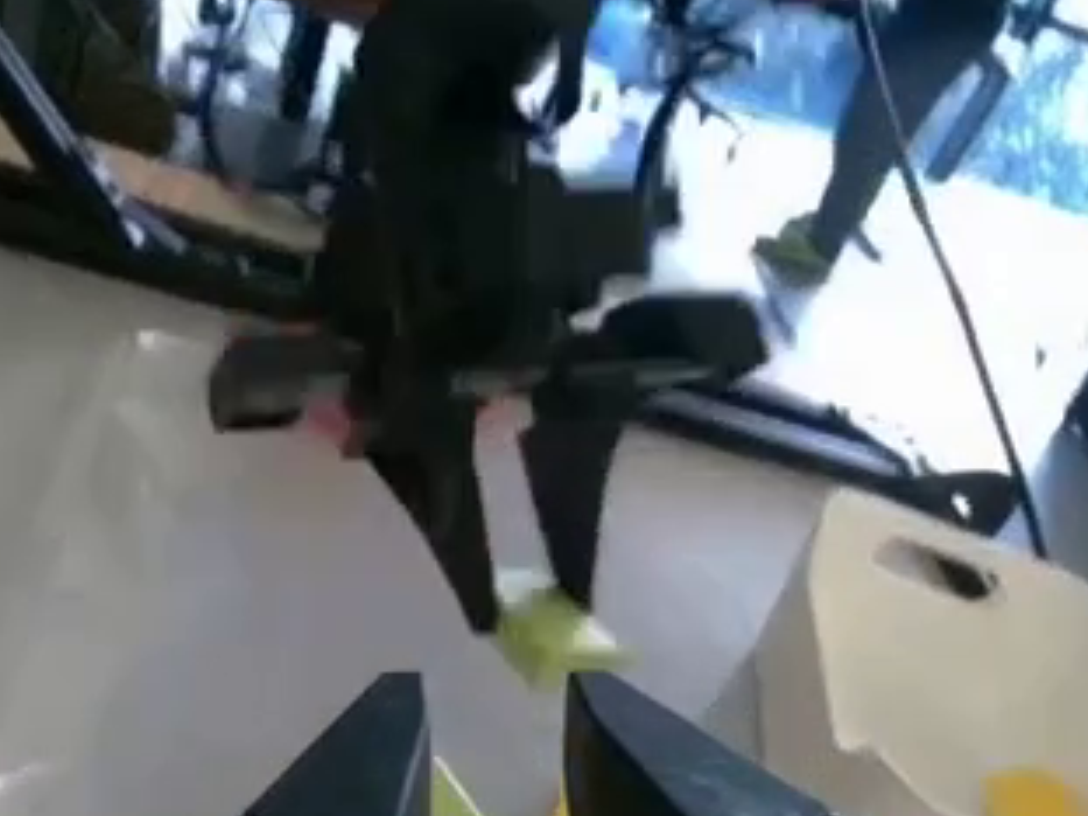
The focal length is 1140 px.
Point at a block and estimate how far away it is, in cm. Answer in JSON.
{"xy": [557, 639], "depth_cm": 33.1}
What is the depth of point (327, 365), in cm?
32.6
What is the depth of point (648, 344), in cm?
37.4
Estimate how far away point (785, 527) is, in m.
0.631
